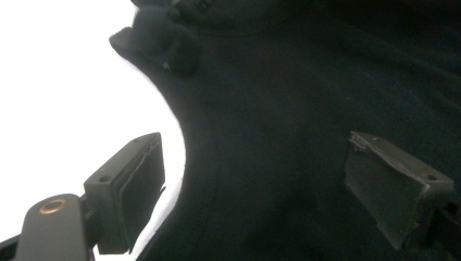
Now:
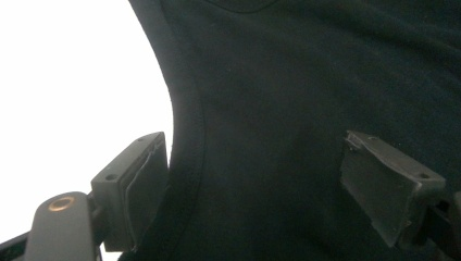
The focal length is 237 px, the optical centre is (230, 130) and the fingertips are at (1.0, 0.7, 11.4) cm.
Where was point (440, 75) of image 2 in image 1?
[428, 94]
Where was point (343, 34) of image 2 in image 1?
[337, 54]
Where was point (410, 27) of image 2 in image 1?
[398, 50]
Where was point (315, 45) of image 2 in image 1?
[311, 66]
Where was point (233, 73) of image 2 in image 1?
[236, 95]
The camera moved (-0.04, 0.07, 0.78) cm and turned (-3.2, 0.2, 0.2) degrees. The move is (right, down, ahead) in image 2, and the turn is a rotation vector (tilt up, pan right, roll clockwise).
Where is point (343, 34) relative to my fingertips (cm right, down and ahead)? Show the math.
Same point in image 1: (337, 54)
Lens distortion: small
Without the rotation = (337, 54) rotated by (3.2, -0.2, -0.2) degrees = (338, 39)
Disparity in x = 338 - 343 = -5 px, too small to triangulate
Depth ≈ 16.6 cm
Right of the camera = (x - centre x) · depth / focal length = (343 - 230) · 16.6 / 237 = 7.9 cm
Down from the camera = (y - centre y) · depth / focal length = (34 - 130) · 16.6 / 237 = -6.7 cm
From the fingertips = (right, down, depth) - fingertips = (7.9, -6.7, 16.6) - (1.0, 0.7, 11.4) = (6.9, -7.4, 5.2) cm
Is that point where the fingertips would close? no
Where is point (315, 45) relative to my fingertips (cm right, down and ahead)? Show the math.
Same point in image 1: (311, 66)
Lens distortion: small
Without the rotation = (311, 66) rotated by (3.2, -0.2, -0.2) degrees = (311, 51)
Disparity in y = 51 - 45 = 6 px, too small to triangulate
Depth ≈ 16.2 cm
Right of the camera = (x - centre x) · depth / focal length = (315 - 230) · 16.2 / 237 = 5.8 cm
Down from the camera = (y - centre y) · depth / focal length = (45 - 130) · 16.2 / 237 = -5.8 cm
From the fingertips = (right, down, depth) - fingertips = (5.8, -5.8, 16.2) - (1.0, 0.7, 11.4) = (4.8, -6.5, 4.8) cm
Is that point where the fingertips would close? no
